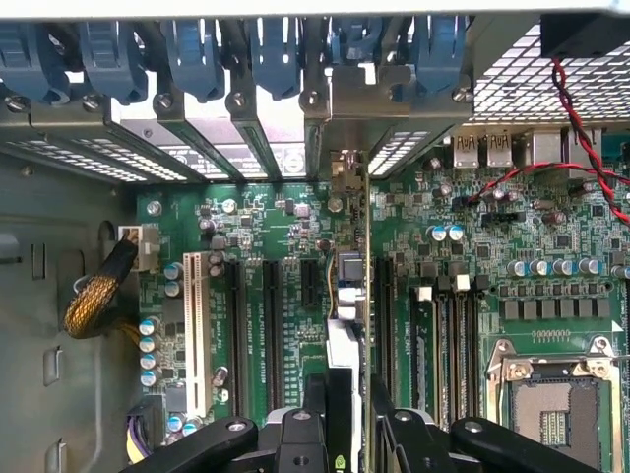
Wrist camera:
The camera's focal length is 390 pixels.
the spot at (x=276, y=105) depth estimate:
109 mm
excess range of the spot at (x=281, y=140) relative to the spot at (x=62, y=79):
39 mm
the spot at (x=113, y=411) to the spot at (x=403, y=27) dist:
213 mm
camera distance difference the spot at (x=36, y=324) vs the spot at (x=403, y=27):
48 mm
